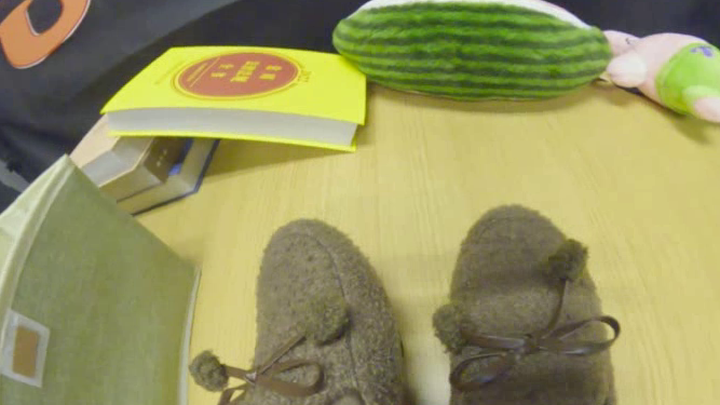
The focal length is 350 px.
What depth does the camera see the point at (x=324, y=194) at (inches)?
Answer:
Approximately 12.5 inches.
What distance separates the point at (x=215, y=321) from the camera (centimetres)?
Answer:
The depth is 24.7 centimetres.
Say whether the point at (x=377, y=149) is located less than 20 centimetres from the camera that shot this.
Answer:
no
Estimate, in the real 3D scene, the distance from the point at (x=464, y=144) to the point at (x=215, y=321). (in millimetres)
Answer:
Looks like 287 millimetres.
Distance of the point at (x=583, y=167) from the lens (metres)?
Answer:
About 0.268 metres.
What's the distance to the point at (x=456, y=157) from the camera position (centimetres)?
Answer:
Looks like 31.1 centimetres.
